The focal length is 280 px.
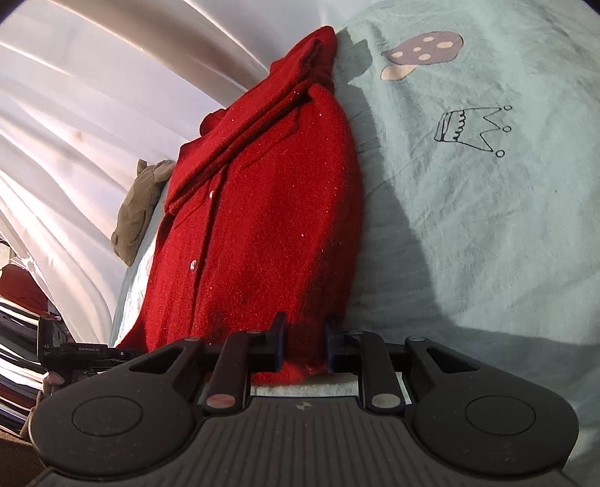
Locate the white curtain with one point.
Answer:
(75, 112)

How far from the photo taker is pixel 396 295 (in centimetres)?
15.7

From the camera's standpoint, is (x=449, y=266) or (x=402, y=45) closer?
(x=449, y=266)

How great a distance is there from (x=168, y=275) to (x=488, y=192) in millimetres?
412

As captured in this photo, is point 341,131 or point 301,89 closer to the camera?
point 341,131

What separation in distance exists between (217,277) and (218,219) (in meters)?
0.098

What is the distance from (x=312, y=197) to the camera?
0.739 ft

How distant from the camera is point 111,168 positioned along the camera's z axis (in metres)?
0.814

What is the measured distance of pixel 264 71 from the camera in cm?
53.7

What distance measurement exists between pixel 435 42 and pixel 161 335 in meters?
0.498

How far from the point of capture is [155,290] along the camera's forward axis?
422 millimetres

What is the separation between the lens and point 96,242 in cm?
77.6

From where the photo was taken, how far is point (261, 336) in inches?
3.79

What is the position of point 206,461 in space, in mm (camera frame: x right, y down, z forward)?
(-18, 37, 38)

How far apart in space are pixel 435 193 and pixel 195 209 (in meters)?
0.358

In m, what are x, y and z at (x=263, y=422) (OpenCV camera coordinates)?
(-0.009, 0.035, 0.051)

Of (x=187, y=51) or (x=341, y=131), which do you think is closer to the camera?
(x=341, y=131)

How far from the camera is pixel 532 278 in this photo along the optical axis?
104 millimetres
